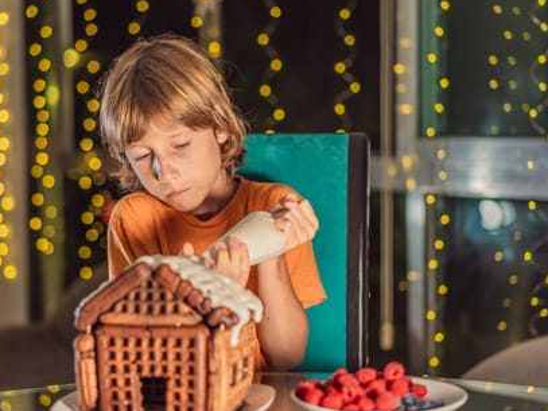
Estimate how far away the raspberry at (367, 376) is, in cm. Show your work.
Endpoints: (355, 376), (377, 376)
Actual size ≈ 2.0 cm
Size in pixels = 377 - 355 = 22 px
Focal length ≈ 1600 px
Depth = focal length * actual size / size in pixels = 1600 * 2.0 / 22 = 145.5 cm
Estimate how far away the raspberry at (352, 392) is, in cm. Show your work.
Endpoints: (343, 395), (362, 388)
Actual size ≈ 1.9 cm
Size in pixels = sqrt((362 - 343)^2 + (395 - 388)^2) = 20 px
Depth = focal length * actual size / size in pixels = 1600 * 1.9 / 20 = 152.0 cm
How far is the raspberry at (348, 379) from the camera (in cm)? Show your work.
Endpoints: (334, 379), (357, 378)
Actual size ≈ 2.1 cm
Size in pixels = sqrt((357 - 334)^2 + (379 - 378)^2) = 23 px
Depth = focal length * actual size / size in pixels = 1600 * 2.1 / 23 = 146.1 cm
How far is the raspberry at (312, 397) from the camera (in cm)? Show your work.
Endpoints: (304, 394), (321, 401)
Actual size ≈ 1.6 cm
Size in pixels = sqrt((321 - 304)^2 + (401 - 394)^2) = 18 px
Depth = focal length * actual size / size in pixels = 1600 * 1.6 / 18 = 142.2 cm
